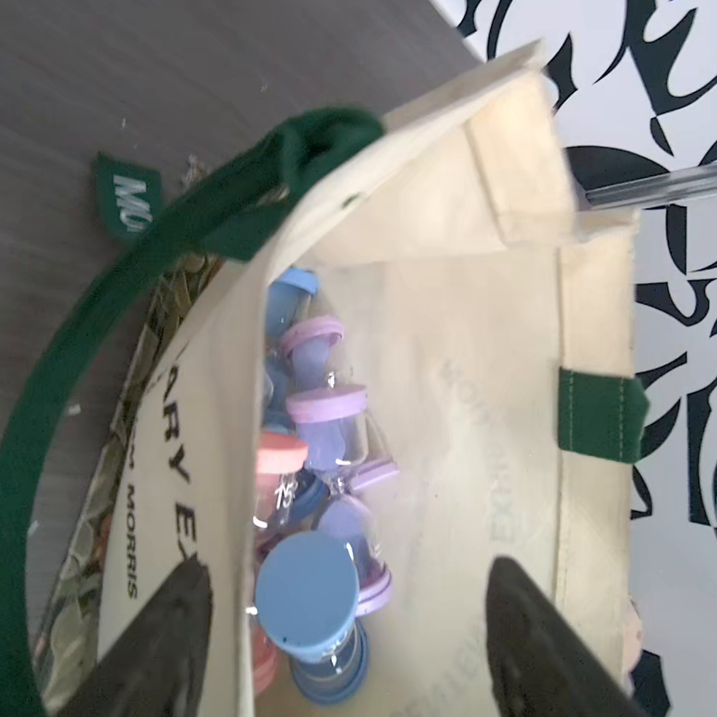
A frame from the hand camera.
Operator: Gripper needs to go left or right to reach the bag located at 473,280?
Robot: Right
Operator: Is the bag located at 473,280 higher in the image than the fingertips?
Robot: Yes
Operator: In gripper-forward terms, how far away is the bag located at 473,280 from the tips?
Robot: 175 mm
